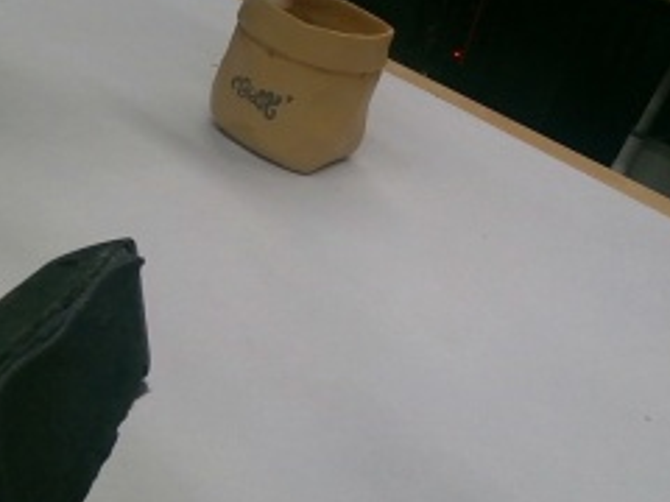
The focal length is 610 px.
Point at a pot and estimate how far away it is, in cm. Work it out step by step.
Pixel: (294, 96)
Edge pixels: (230, 43), (384, 68)
Size in pixels = sqrt((384 - 230)^2 + (68 - 43)^2) = 156 px
Actual size ≈ 7.9 cm
Depth = focal length * actual size / size in pixels = 610 * 7.9 / 156 = 30.9 cm
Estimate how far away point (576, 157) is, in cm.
52.1
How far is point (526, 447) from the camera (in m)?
0.202
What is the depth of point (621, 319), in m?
0.285
